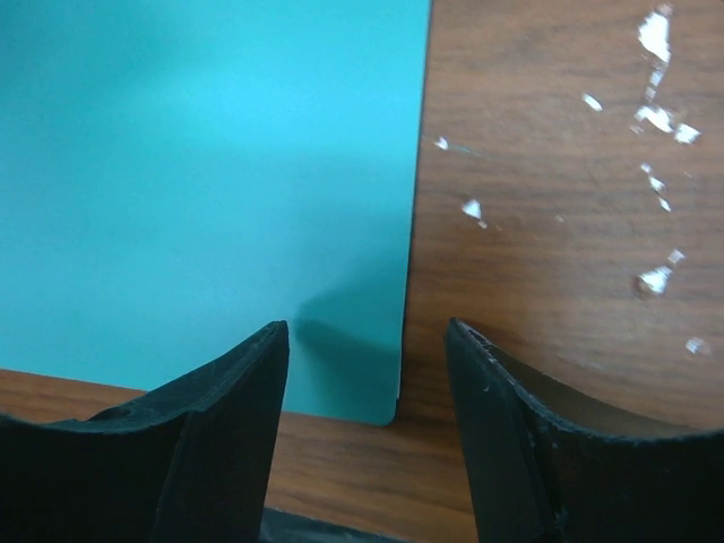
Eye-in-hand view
Out of the spot at column 592, row 298 and the spot at column 470, row 389, closest to the camera is the spot at column 470, row 389.
The depth of the spot at column 391, row 198 is 14.8 centimeters.
From the camera's viewpoint, the closer of the spot at column 268, row 513 and the spot at column 334, row 19 is the spot at column 334, row 19.
From where the picture was taken, the spot at column 484, row 260 is about 14.5 centimeters away.
Seen from the camera, the spot at column 394, row 85 lies at a depth of 14.2 centimeters.
A straight line from the spot at column 470, row 389 to the spot at column 334, row 19 would be 12.2 centimeters long.
